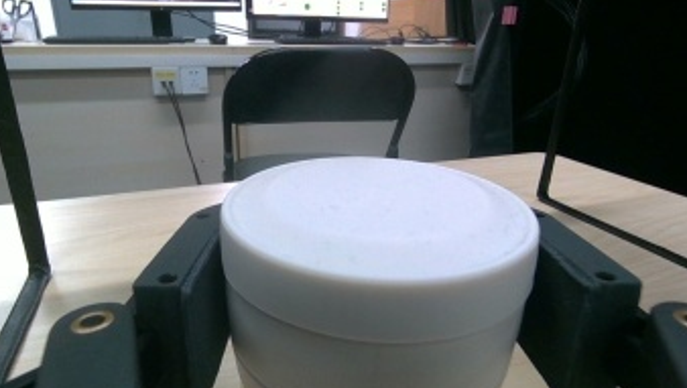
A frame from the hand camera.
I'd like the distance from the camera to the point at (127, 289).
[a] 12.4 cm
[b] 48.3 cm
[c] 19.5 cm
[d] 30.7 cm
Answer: d
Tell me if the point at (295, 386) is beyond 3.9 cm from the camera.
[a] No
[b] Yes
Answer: b
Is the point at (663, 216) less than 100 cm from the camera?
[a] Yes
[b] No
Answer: a
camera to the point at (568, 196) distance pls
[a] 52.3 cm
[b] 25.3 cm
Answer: a
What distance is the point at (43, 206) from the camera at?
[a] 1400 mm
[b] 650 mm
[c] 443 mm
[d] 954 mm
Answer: c
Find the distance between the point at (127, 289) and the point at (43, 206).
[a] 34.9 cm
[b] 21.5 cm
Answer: b
